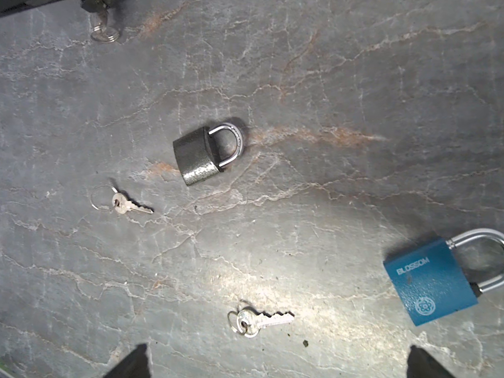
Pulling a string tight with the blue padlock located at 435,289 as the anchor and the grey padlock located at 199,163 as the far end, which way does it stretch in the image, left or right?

left

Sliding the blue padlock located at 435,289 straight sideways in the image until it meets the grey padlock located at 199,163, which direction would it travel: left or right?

left

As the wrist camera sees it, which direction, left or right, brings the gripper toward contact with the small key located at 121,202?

left

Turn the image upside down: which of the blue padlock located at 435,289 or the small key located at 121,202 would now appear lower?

the small key

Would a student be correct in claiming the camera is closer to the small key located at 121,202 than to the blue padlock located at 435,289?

no

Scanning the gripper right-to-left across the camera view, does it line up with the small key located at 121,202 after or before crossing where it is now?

after

